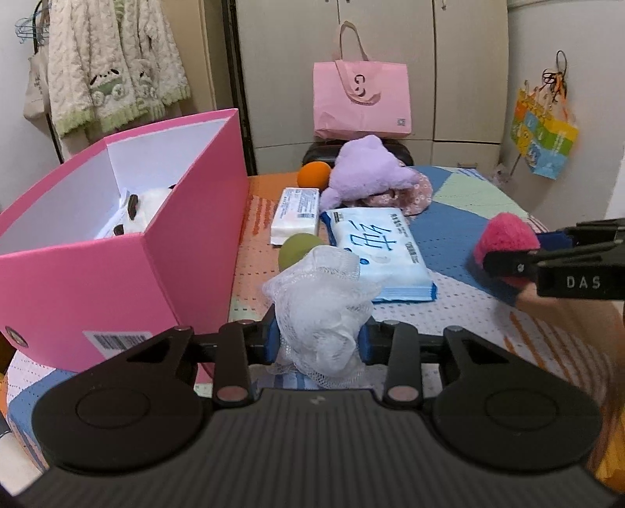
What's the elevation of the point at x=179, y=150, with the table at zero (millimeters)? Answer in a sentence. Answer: Its height is 69 mm.
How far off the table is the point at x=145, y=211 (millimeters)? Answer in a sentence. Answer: Its height is 68 mm.
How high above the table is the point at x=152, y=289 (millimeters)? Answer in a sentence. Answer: Its height is 83 mm.
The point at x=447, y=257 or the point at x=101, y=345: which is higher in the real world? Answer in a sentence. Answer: It's the point at x=101, y=345.
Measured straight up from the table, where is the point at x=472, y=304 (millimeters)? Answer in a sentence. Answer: Its height is 0 mm.
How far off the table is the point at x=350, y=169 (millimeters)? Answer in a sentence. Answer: Its height is 46 mm.
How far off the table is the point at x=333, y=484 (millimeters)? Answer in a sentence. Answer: It's 102 mm up.
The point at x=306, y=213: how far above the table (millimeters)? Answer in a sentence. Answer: It's 20 mm up.
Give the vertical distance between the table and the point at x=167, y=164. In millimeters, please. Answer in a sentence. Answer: It's 52 mm up.
